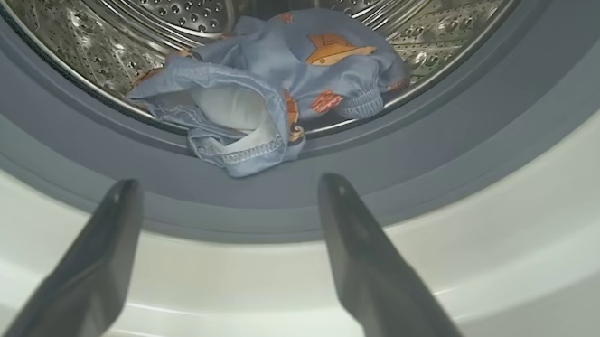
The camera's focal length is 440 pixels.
| true distance the point at [562, 131] to the point at [492, 141] (cm) | 2.9 |
| viewer distance to the point at [117, 23] (cm) | 47.6 |
| lens-to-point at [490, 276] distance (cm) | 26.7 |
| the point at [333, 319] camera distance (cm) | 27.8 |
